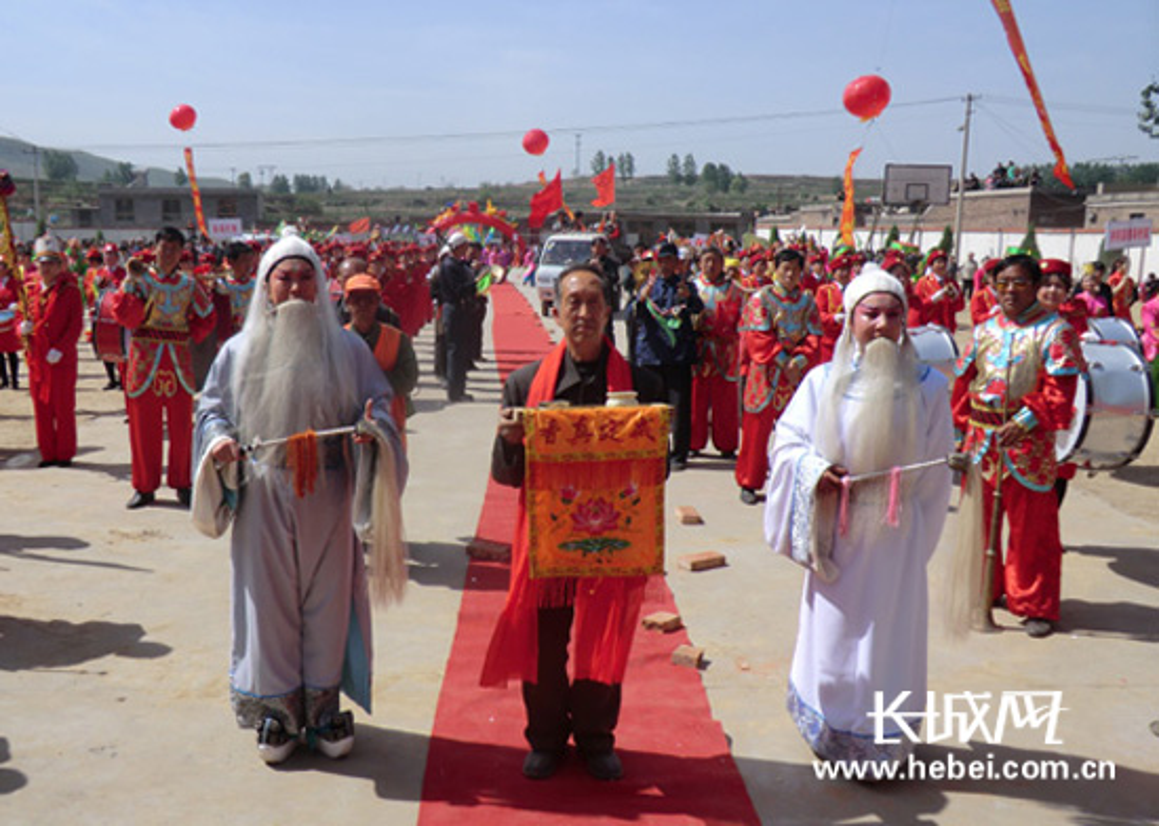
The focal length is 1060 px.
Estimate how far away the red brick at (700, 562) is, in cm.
677.7
